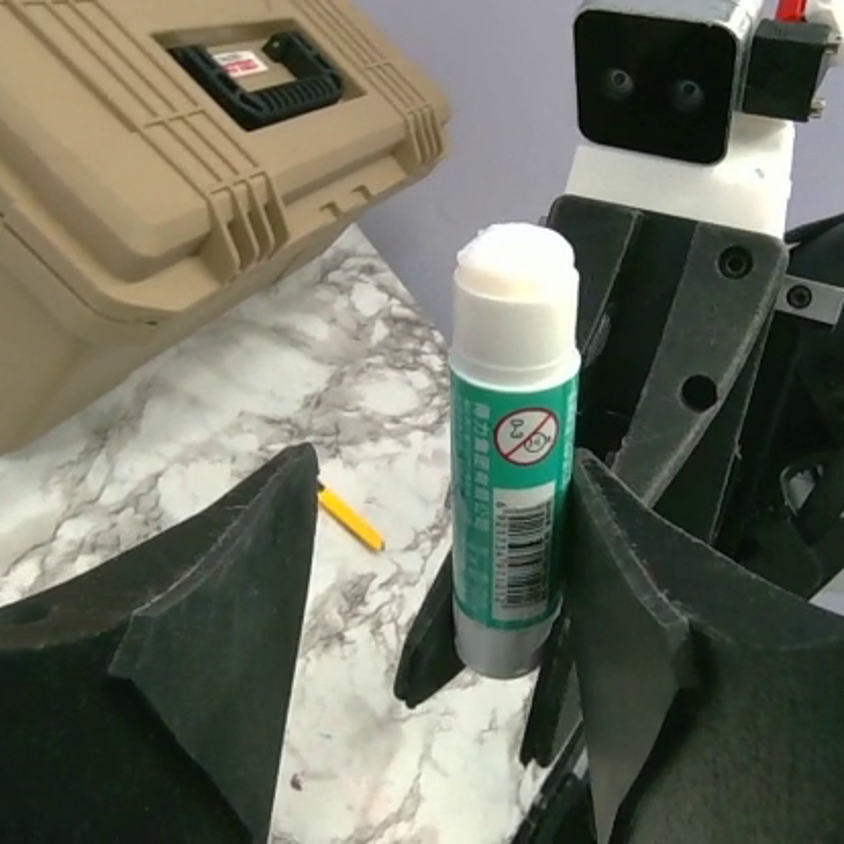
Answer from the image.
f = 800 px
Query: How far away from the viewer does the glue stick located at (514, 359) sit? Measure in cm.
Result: 11.0 centimetres
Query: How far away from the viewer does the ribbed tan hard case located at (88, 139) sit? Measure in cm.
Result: 37.6 centimetres
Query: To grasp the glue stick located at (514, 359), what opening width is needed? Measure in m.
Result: 0.018 metres
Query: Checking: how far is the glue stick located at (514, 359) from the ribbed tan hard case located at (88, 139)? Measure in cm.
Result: 34.3 centimetres
